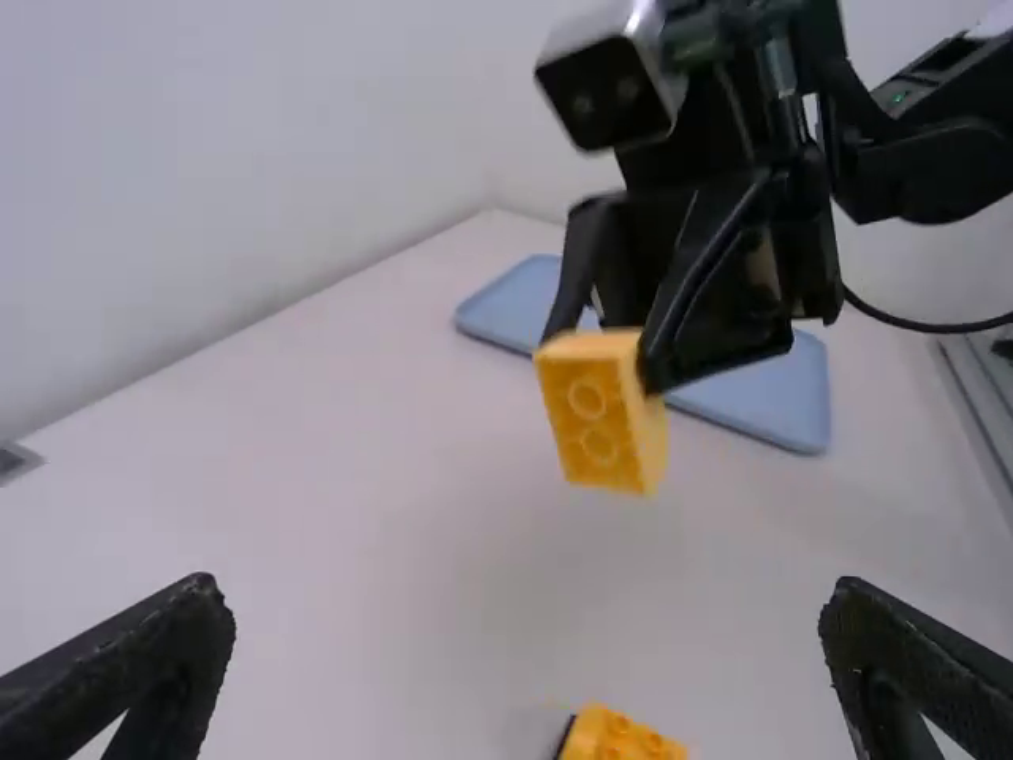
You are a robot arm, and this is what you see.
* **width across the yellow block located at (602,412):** 34 millimeters
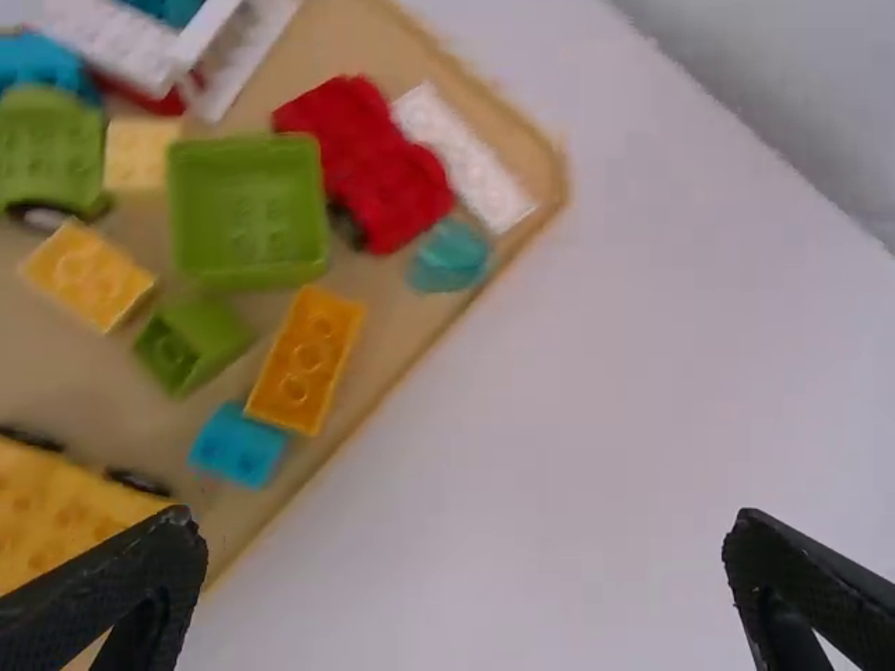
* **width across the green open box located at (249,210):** 65 millimeters
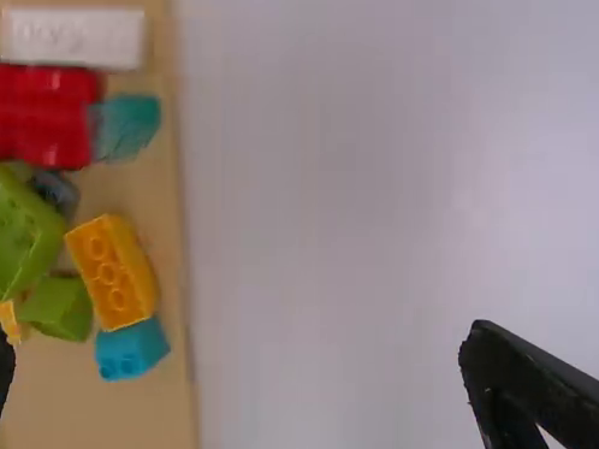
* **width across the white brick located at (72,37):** 33 millimeters
